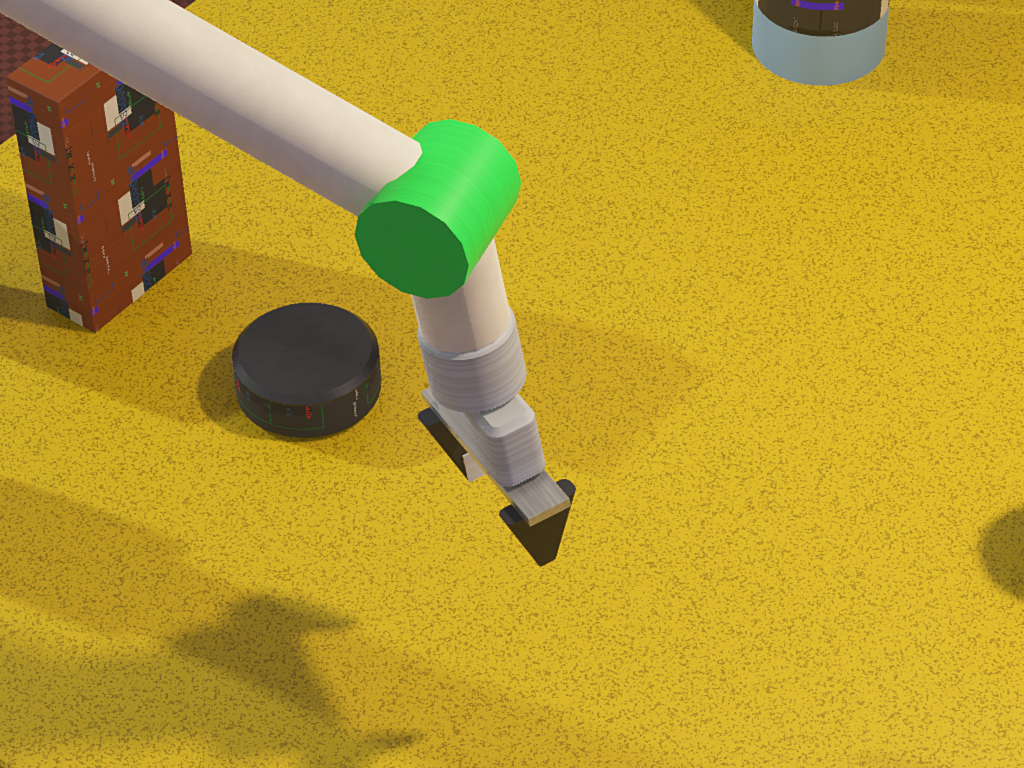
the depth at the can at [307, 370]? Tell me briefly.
Somewhere near 1.69 m.
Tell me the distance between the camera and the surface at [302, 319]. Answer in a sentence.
I'd say 1.72 m.
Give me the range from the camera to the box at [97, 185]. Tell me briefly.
1.70 m, roughly.
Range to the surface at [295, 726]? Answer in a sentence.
I'd estimate 1.55 m.
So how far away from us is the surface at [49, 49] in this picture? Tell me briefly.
Roughly 1.67 m.
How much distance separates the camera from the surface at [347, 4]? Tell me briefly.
Somewhere near 1.99 m.
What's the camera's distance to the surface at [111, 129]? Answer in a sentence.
Its depth is about 1.69 m.
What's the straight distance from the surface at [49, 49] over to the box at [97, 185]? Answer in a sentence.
I'd say 0.08 m.
